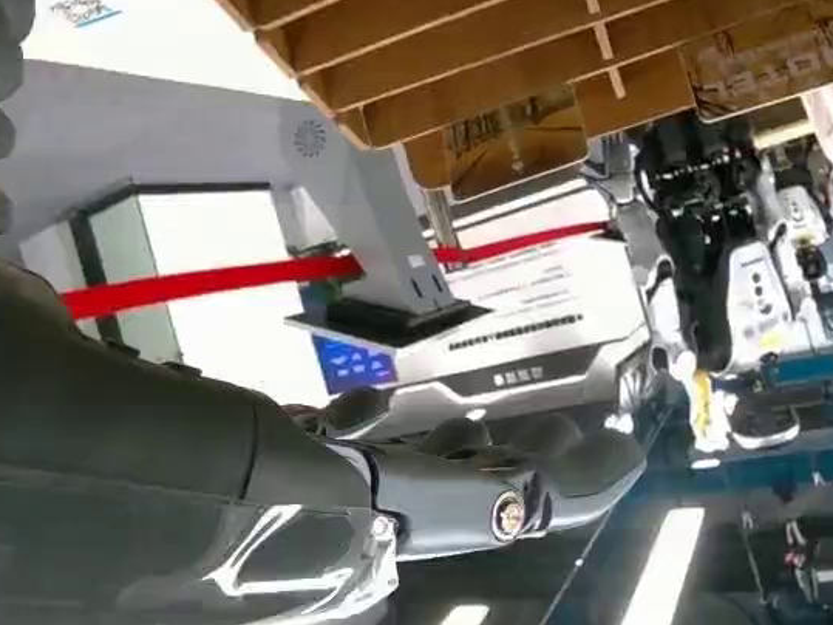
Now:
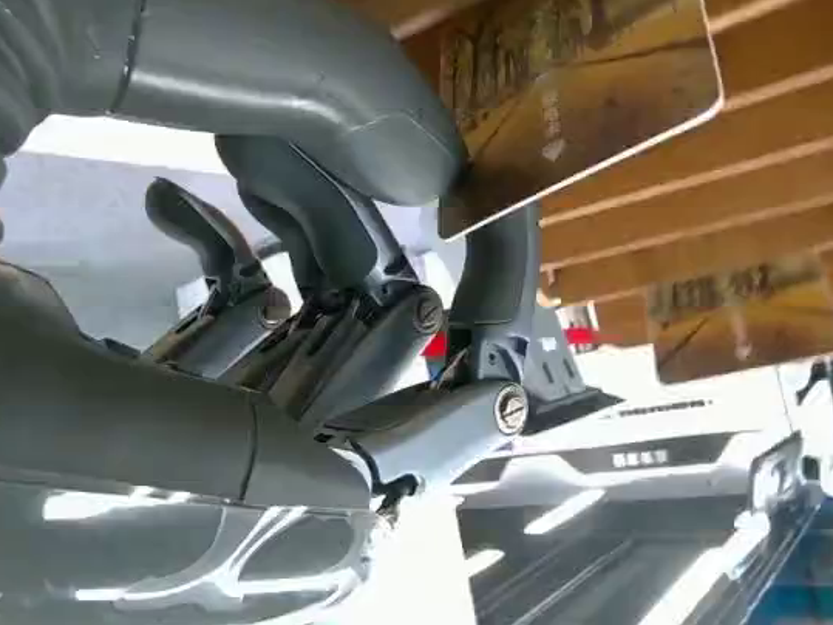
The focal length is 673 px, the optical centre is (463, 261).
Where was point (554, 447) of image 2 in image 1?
[436, 373]
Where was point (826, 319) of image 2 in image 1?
[575, 134]
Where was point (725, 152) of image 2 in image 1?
out of view
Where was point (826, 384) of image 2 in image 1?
[670, 282]
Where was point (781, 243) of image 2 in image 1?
[543, 77]
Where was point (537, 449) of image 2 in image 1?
[419, 377]
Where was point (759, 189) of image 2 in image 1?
[517, 27]
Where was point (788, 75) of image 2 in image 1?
out of view
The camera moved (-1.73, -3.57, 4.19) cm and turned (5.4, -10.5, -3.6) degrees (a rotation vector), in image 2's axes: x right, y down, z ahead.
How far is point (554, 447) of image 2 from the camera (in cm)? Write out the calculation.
Match in image 1: (436, 373)
Lens distortion: small
With the camera's turn undone = (436, 373) rotated by (-5.4, 10.5, 3.6) degrees = (551, 443)
Shift in y = 443 - 447 = -4 px, too small to triangulate
Estimated depth ~ 881.9 cm
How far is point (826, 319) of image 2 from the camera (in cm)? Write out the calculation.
Match in image 1: (575, 134)
Lens distortion: small
With the camera's turn undone = (575, 134) rotated by (-5.4, 10.5, 3.6) degrees = (711, 206)
Shift in x = 711 - 826 = -115 px
Pixels from centre = 711 - 463 = 248 px
Depth = (focal length * move right - pixels from centre * move ahead) / shift = (673 * (-1.73) - 248 * 4.19) / (-115) = (-1164.29 - 1039.12) / (-115) = -2203.41 / (-115) = 19.2 cm
